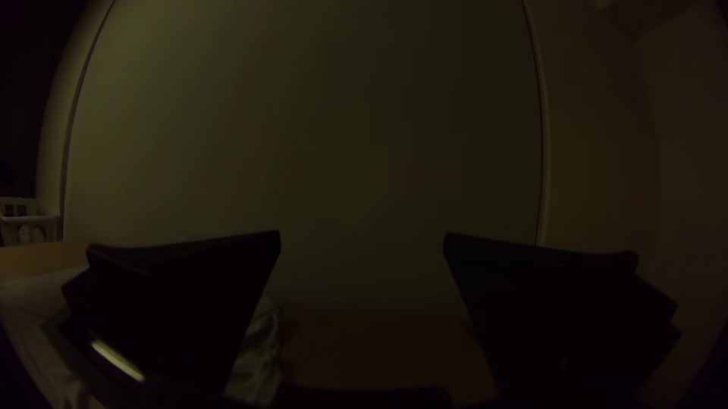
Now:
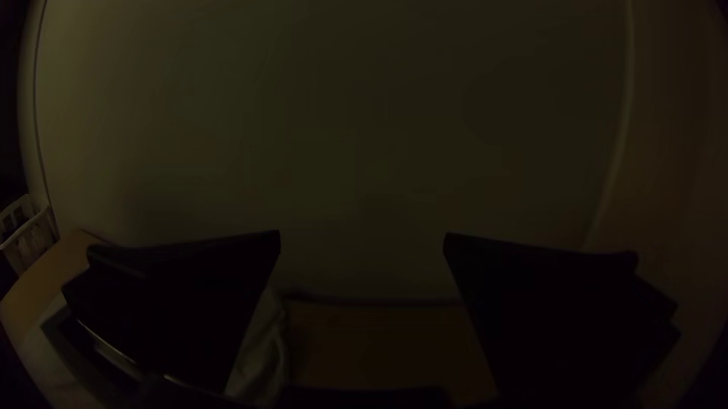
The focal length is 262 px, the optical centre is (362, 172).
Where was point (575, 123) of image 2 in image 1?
[495, 170]
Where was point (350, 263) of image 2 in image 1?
[333, 278]
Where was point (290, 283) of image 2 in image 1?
[285, 296]
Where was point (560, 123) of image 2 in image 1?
[481, 171]
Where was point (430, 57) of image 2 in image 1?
[384, 136]
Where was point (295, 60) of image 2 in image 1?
[305, 136]
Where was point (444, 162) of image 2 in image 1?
[395, 201]
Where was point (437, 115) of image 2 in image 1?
[389, 171]
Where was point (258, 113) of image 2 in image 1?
[280, 166]
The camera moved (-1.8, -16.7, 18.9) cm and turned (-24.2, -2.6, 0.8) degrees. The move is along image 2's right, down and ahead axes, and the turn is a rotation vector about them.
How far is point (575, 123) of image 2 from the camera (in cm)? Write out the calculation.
In image 1: (495, 170)
Lens distortion: too large to triangulate
Depth ≈ 34.9 cm
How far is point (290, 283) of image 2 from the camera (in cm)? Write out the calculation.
In image 1: (285, 296)
Lens distortion: too large to triangulate
Depth ≈ 44.7 cm
